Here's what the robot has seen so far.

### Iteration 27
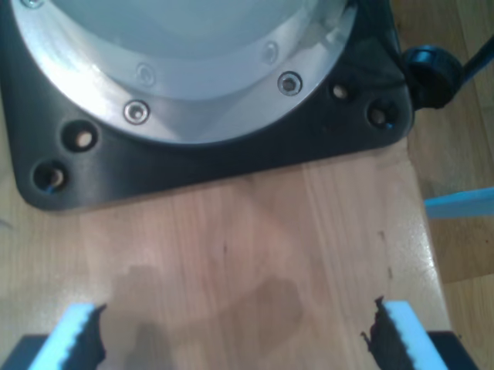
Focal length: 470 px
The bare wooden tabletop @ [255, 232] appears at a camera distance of 17.4 centimeters.
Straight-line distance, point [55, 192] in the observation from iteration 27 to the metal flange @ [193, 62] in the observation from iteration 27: 9.0 centimeters.

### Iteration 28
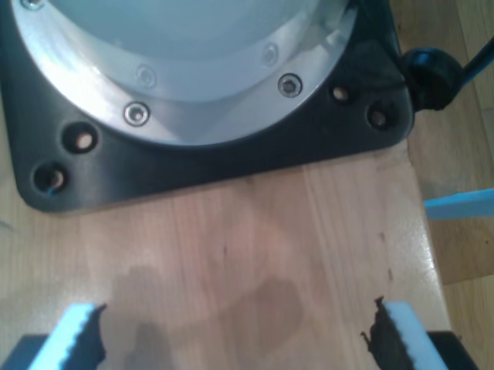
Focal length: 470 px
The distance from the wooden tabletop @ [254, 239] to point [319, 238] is 2.4 centimeters.
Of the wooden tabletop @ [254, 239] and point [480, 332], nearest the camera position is the wooden tabletop @ [254, 239].
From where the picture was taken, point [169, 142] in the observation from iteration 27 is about 15.7 centimeters away.

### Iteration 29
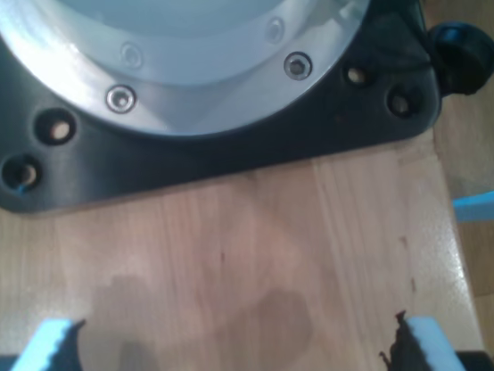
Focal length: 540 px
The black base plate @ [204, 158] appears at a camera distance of 15.9 centimeters.
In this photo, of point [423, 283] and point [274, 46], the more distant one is point [423, 283].
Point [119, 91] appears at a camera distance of 15.3 centimeters.
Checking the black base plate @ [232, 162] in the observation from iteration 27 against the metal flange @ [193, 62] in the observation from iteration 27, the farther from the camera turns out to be the black base plate.
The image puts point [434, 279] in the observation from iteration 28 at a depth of 17.6 centimeters.
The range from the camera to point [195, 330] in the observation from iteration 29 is 17.1 centimeters.
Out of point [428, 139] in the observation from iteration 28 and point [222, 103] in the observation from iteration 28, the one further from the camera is point [428, 139] in the observation from iteration 28.
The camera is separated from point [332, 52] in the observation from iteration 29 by 16.0 centimeters.
